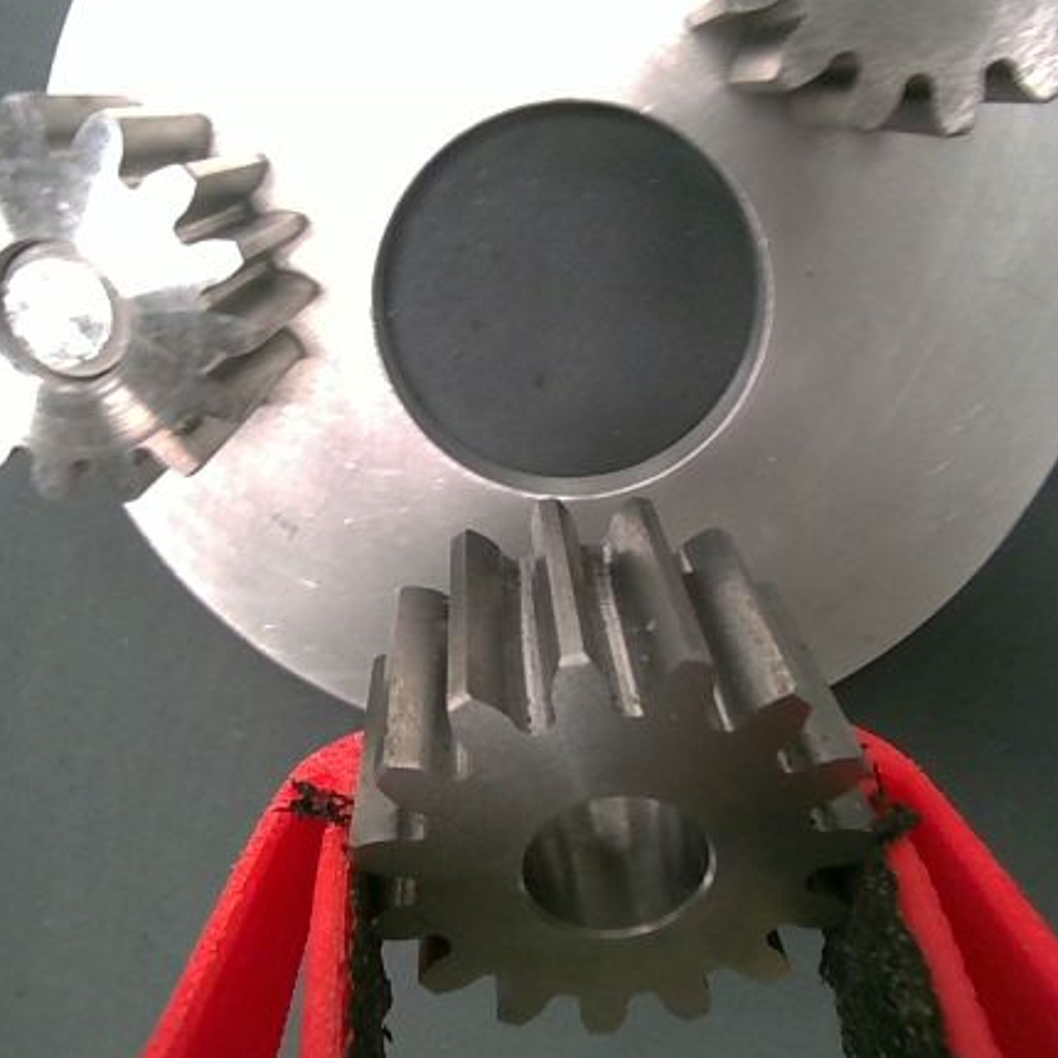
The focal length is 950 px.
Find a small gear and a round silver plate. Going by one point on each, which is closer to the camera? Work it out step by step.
Small gear: pixel (99, 296), depth ~ 9.7 cm
Round silver plate: pixel (899, 412), depth ~ 12.8 cm
Comparison: 9.7 < 12.8
Closer to the camera: small gear
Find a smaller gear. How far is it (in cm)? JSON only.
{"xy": [859, 23], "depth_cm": 8.4}
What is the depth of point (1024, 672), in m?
0.151
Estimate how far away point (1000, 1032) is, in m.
0.066
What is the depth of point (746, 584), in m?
0.082
